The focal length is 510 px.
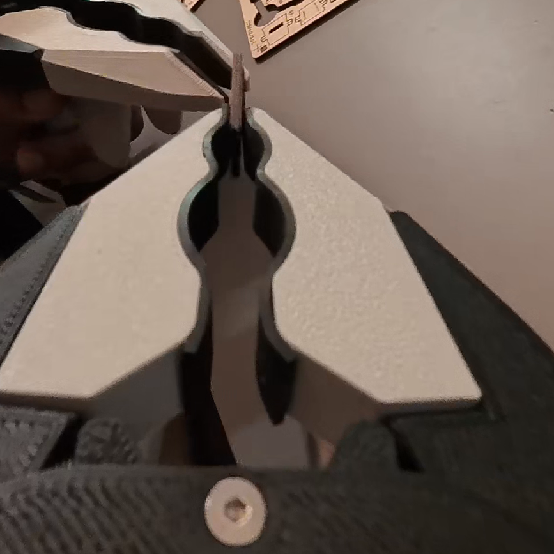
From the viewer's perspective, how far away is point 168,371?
7.2 cm

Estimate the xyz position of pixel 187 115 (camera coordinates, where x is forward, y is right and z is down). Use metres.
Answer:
(0.269, -0.050, -0.090)

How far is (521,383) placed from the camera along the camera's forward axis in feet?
0.241

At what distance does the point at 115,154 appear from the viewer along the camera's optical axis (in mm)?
197

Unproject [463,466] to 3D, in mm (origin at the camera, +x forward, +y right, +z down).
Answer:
(66, 20, 19)

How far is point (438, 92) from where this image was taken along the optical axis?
198mm

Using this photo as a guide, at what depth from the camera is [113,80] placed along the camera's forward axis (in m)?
0.156

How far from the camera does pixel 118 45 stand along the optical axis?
0.515ft

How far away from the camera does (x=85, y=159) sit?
0.238m

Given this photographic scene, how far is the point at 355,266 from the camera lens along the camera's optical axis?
8.6 centimetres

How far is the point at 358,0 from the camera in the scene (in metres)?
0.238
